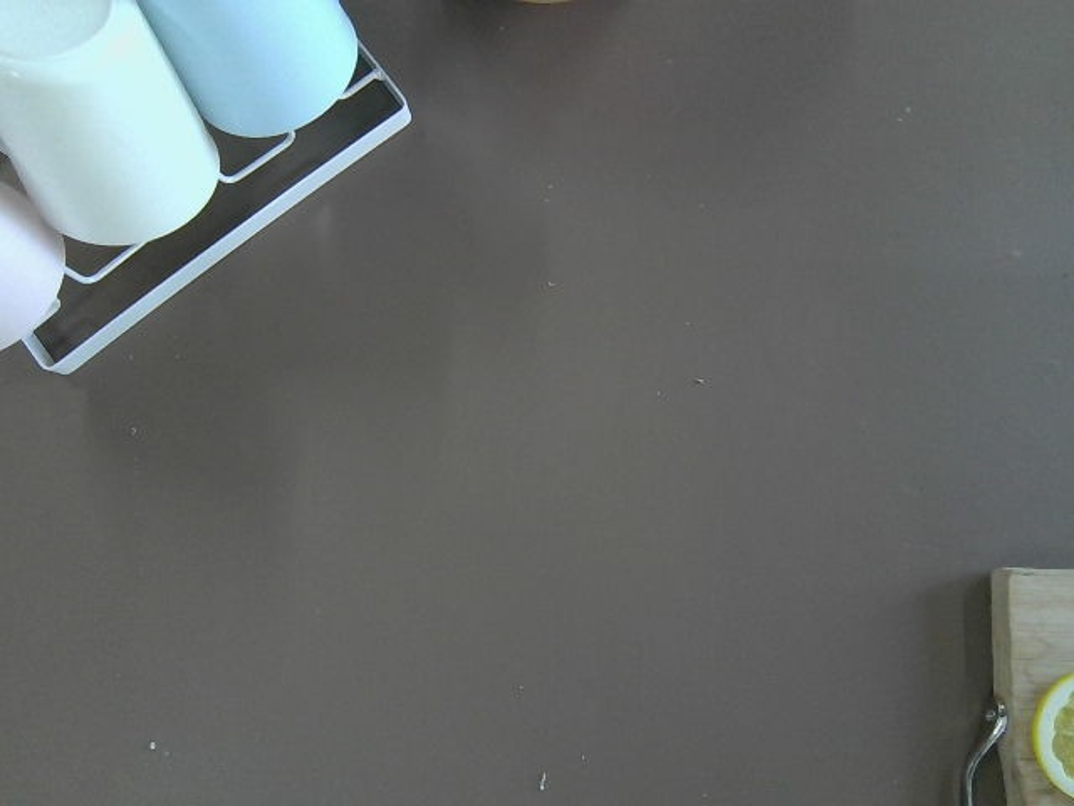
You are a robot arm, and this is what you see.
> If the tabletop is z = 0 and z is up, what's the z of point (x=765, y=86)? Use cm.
It's 0.0 centimeters up.
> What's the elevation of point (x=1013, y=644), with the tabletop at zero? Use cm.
Its height is 1.6 centimeters.
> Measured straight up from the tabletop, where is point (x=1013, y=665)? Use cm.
It's 1.6 centimeters up.
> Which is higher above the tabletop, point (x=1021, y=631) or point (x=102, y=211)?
It's point (x=102, y=211).
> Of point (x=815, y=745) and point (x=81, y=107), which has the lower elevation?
Point (x=815, y=745) is lower.
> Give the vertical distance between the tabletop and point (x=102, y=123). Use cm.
It's 13.3 centimeters up.
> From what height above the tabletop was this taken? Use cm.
It's 38.9 centimeters up.
